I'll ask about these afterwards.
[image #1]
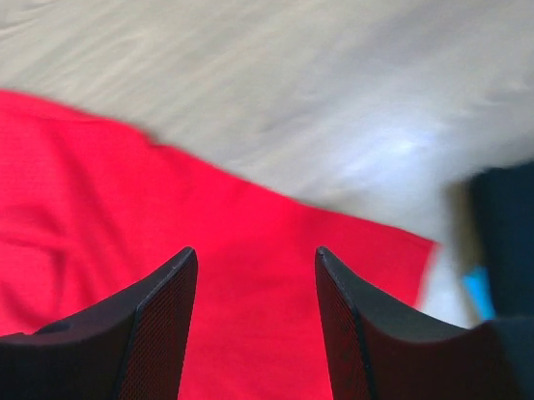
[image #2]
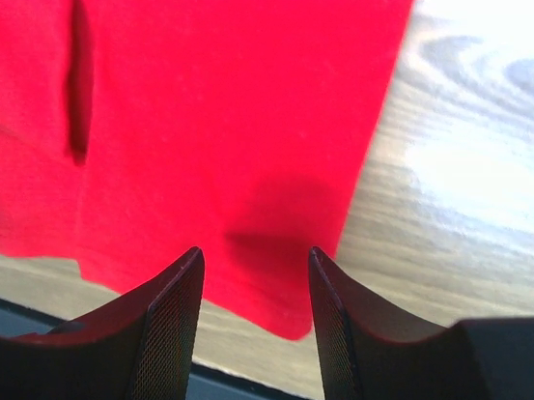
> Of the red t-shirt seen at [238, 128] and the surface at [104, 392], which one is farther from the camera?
the red t-shirt seen at [238, 128]
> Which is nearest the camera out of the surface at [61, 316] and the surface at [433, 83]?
the surface at [433, 83]
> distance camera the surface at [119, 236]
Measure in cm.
19.0 cm
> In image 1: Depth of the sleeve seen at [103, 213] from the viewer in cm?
28.2 cm
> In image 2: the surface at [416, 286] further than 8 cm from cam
yes
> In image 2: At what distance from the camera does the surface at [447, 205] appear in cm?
15.4 cm
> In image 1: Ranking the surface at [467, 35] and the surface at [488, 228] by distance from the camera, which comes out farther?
the surface at [467, 35]
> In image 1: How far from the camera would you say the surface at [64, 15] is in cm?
29.1 cm
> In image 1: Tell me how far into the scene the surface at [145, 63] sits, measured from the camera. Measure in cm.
27.8 cm
